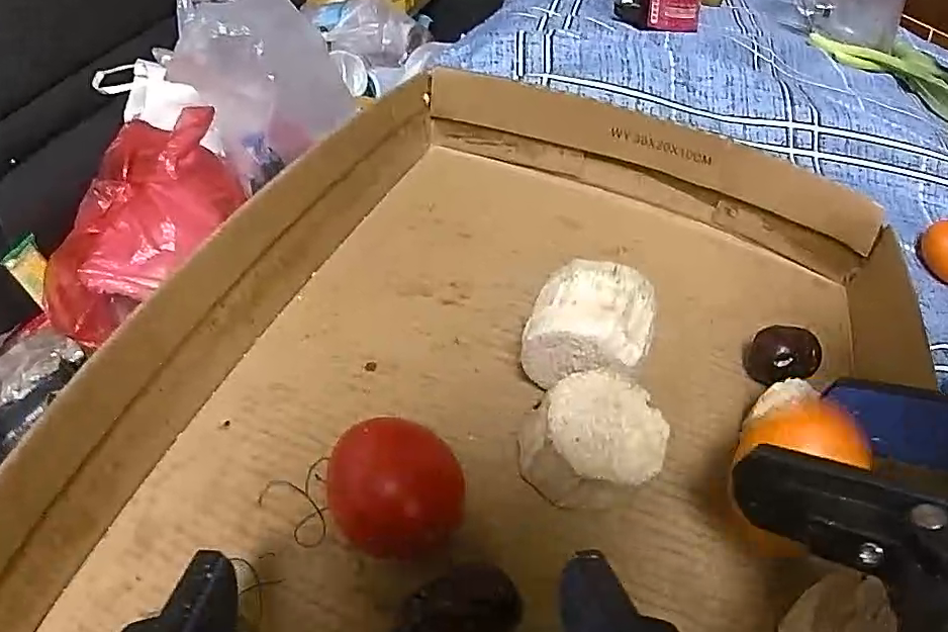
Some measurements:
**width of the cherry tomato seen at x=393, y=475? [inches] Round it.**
around 1 inch

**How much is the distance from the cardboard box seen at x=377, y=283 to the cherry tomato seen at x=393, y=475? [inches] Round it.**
around 4 inches

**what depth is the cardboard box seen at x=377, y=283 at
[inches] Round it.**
around 8 inches

